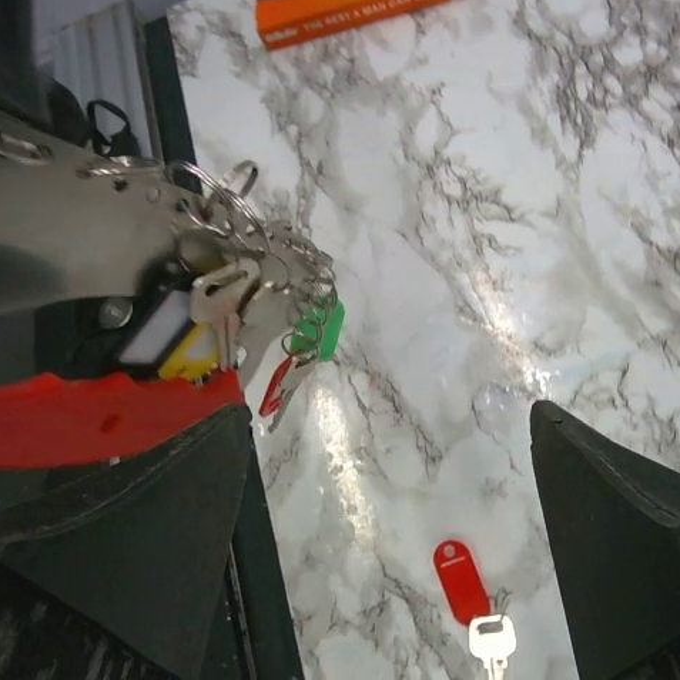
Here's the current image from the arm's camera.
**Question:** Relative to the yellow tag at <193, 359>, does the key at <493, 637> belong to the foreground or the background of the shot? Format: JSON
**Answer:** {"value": "the background"}

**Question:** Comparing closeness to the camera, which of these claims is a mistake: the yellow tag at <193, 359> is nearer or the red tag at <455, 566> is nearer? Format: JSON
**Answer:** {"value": "the red tag is nearer"}

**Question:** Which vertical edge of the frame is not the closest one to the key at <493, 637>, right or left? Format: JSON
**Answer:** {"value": "left"}

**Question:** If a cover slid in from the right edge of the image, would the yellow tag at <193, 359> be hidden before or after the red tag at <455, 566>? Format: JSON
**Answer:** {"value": "after"}

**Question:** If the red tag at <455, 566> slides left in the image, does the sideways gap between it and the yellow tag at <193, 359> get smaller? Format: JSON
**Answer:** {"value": "yes"}

